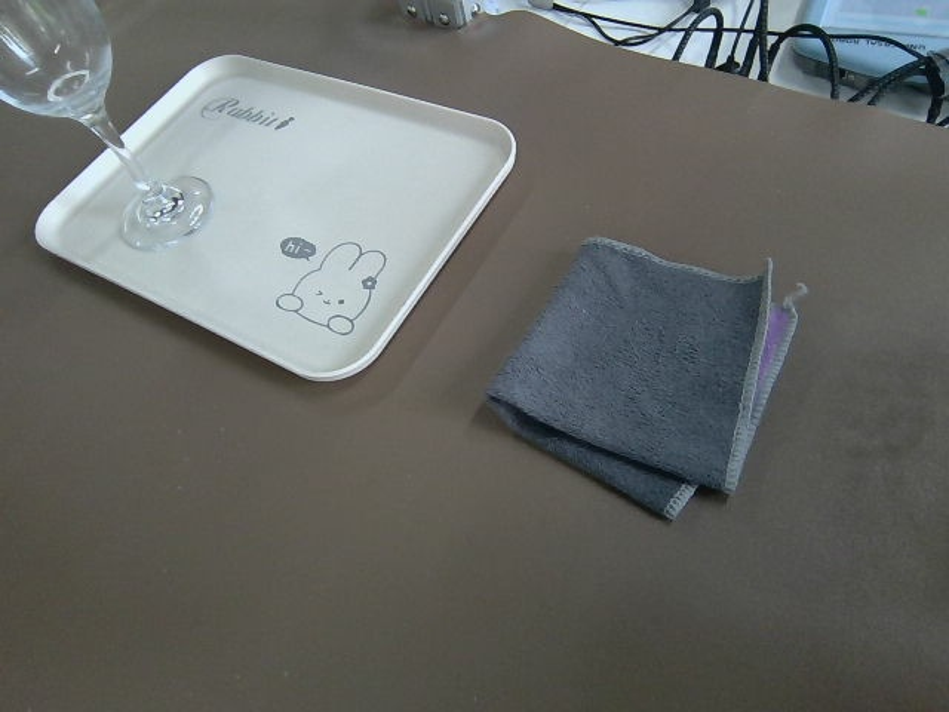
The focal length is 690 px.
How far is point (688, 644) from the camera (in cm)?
29.0
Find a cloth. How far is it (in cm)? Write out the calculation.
Position in the image: (641, 377)
Edges: (553, 297), (761, 414)
Apparent size = sqrt((761 - 553)^2 + (414 - 297)^2) = 239 px
True size ≈ 12.1 cm
Distance from the camera = focal length * true size / apparent size = 690 * 12.1 / 239 = 34.9 cm
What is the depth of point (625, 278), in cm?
38.1
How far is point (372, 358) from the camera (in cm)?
38.5
